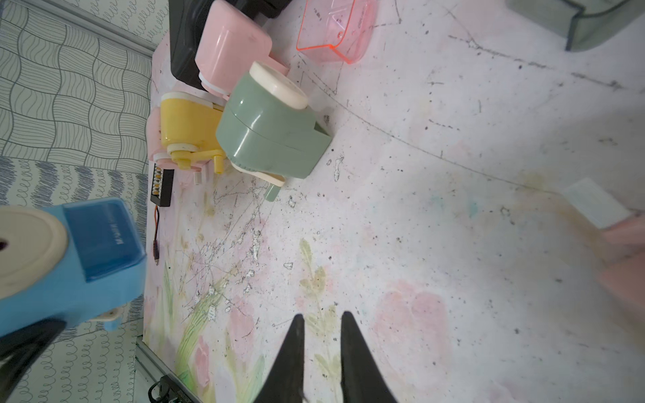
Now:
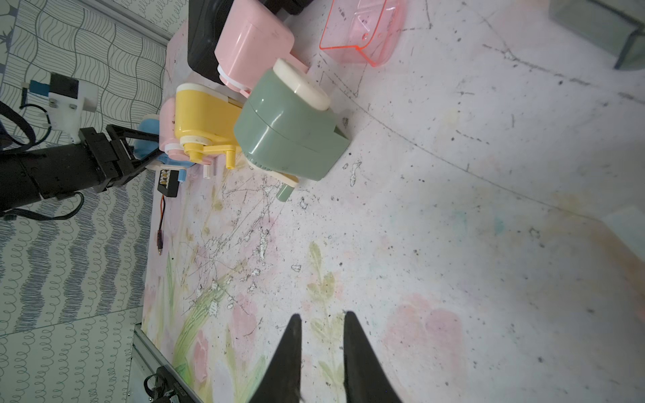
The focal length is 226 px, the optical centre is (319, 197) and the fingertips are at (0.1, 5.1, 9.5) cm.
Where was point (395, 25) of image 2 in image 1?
[368, 22]
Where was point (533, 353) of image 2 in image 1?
[510, 325]
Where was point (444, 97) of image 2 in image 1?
[417, 89]
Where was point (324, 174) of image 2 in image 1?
[309, 171]
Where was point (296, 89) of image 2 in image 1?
[273, 91]
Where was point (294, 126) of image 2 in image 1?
[274, 126]
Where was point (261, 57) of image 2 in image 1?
[239, 61]
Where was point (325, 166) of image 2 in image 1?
[309, 164]
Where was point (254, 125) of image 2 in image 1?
[235, 129]
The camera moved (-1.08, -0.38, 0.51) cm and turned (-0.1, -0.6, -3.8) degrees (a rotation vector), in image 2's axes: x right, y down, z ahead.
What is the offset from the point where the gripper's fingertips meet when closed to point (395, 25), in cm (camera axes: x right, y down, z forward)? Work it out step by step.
Same point in image 1: (368, 22)
Lens distortion: small, but non-square pixels can throw off triangulation
Depth by eye ≈ 19.2 cm
Right of the camera ≈ 6.5 cm
Down from the camera ≈ -13.6 cm
From the fingertips = (right, down, depth) − fingertips = (6.5, -13.6, 19.2) − (0.1, 5.1, 9.5) = (6.4, -18.7, 9.7) cm
Between the fingers? no
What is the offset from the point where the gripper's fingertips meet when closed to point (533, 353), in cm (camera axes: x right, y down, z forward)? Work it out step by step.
Same point in image 1: (510, 325)
Lens distortion: small
With the camera's turn undone = (510, 325) rotated by (0.1, 0.6, 3.8) degrees = (505, 338)
Shift in x = 505 − 533 = -28 px
Pixels from centre = 505 − 319 = 186 px
Depth = (focal length × move right − pixels from centre × move ahead) ÷ shift = (226 × (-1.08) − 186 × 0.51) ÷ (-28) = (-244.08 − 94.86) ÷ (-28) = -338.94 ÷ (-28) = 12.1 cm
Right of the camera ≈ 11.5 cm
Down from the camera ≈ 7.8 cm
From the fingertips = (right, down, depth) − fingertips = (11.5, 7.8, 12.1) − (0.1, 5.1, 9.5) = (11.4, 2.7, 2.6) cm
Between the fingers? no
